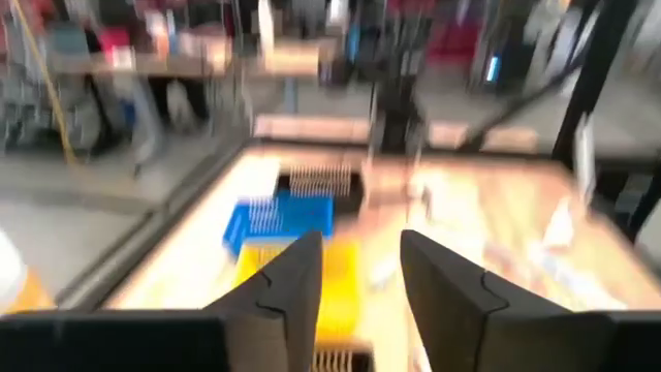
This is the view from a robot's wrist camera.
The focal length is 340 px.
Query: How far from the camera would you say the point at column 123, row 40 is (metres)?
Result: About 2.393m.
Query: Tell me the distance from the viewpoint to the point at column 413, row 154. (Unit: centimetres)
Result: About 77.9cm.
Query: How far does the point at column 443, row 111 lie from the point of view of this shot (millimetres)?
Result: About 2984mm.
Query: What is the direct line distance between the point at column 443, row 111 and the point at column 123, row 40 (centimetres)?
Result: About 259.8cm.
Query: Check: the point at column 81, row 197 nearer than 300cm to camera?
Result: Yes.
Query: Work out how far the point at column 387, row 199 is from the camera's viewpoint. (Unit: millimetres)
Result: About 637mm.
